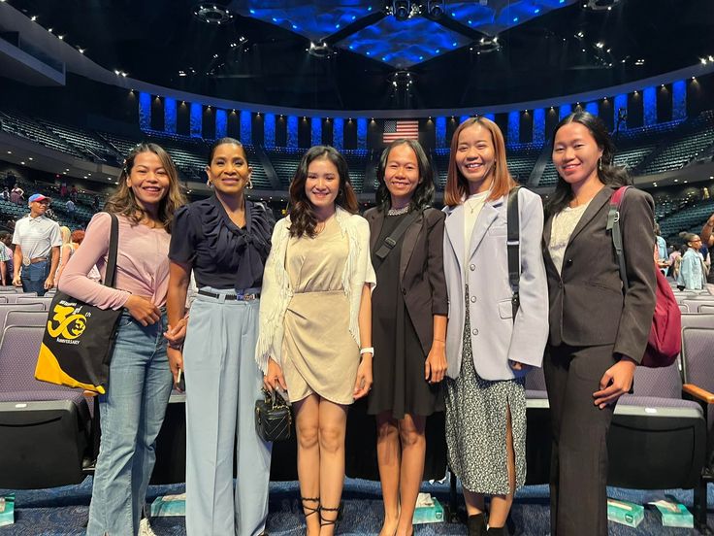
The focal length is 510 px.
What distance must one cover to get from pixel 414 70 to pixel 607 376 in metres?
25.3

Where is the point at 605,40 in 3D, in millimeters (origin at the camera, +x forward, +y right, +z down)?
(19953, 9700, -8868)

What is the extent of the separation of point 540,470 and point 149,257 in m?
2.15

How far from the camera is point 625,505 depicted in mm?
2512

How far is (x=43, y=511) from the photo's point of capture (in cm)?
257

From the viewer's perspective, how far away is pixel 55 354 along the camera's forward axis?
198 cm

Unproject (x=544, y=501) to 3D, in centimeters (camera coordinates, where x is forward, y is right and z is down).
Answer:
(268, 98, 122)

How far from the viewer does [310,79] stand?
2428 centimetres

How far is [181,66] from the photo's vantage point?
22547 millimetres

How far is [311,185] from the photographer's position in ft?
6.91

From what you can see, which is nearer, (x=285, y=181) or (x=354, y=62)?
(x=354, y=62)

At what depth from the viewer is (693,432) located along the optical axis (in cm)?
232

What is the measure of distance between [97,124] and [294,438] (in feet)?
89.0

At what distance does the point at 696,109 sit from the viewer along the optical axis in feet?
78.2

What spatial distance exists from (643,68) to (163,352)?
26587 millimetres

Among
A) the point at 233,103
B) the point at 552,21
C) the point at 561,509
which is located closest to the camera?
the point at 561,509

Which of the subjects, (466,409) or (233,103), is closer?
(466,409)

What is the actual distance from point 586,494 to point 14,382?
2.80m

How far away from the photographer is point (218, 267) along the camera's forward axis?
2.04 meters

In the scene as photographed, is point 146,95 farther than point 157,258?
Yes

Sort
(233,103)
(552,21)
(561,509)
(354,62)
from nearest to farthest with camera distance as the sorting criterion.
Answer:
(561,509) → (552,21) → (354,62) → (233,103)

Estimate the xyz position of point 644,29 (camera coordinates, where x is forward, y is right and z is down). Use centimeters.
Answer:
(1895, 1065, -882)

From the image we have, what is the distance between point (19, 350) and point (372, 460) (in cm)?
198
